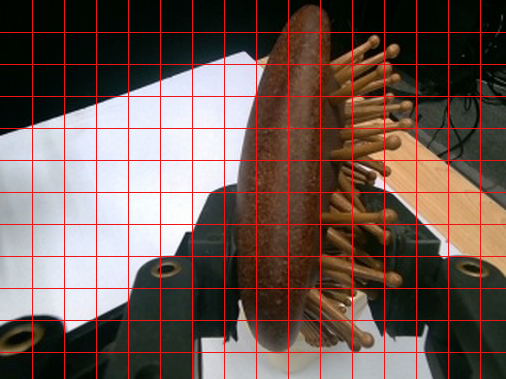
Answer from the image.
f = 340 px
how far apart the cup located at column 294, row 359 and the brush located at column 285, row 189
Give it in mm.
approx. 225 millimeters
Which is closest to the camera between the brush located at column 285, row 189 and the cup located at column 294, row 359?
the brush
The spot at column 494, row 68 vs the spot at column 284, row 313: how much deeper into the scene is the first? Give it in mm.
approx. 1476 millimeters
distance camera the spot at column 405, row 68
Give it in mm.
approx. 1523 millimeters
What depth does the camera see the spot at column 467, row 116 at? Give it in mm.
approx. 1438 millimeters
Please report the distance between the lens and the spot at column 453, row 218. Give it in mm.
approx. 363 millimeters
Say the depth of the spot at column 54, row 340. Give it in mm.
approx. 55 millimeters
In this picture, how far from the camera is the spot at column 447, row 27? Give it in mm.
approx. 1295 millimeters
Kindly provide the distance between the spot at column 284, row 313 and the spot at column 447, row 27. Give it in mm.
approx. 1581 millimeters
